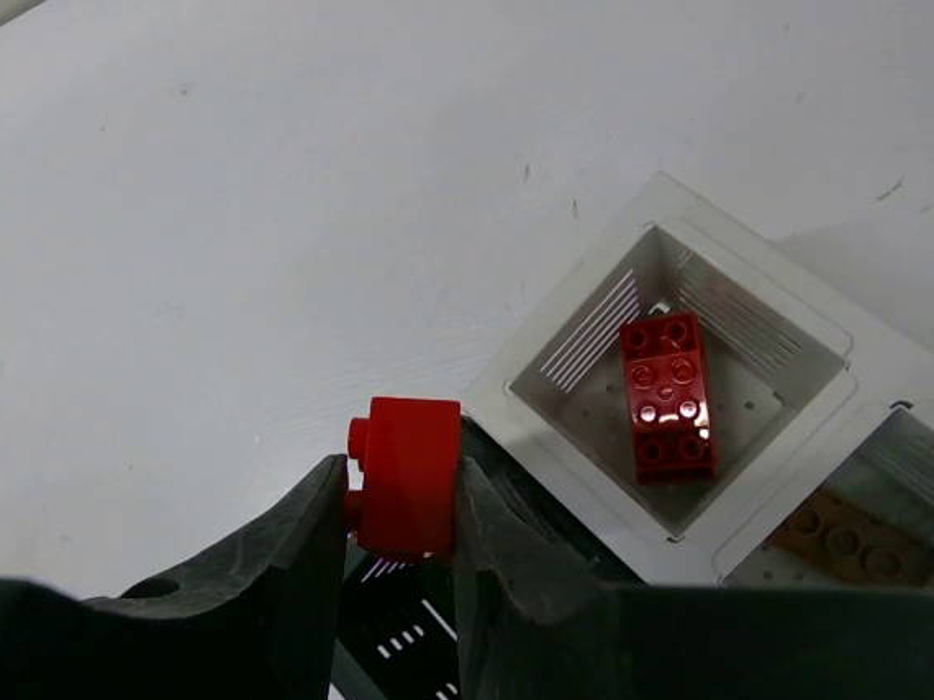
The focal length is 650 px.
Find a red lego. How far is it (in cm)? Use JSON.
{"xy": [662, 351], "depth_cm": 27.0}
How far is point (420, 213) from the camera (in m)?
0.392
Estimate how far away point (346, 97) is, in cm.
42.2
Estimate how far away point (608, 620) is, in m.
0.033
